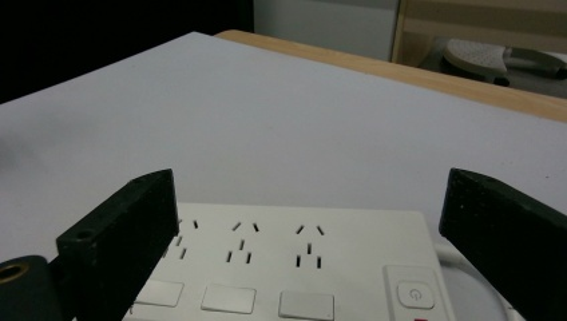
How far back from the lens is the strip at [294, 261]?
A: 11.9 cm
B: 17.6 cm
B
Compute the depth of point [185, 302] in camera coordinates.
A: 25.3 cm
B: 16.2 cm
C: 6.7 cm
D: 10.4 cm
B
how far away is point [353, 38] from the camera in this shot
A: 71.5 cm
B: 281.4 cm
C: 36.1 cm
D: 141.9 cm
D
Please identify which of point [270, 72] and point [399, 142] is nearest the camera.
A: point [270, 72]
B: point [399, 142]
B
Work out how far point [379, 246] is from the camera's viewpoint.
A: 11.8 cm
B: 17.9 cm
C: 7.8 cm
B
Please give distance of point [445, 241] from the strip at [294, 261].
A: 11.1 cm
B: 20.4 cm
A
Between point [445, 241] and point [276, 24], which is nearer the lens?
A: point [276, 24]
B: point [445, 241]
B
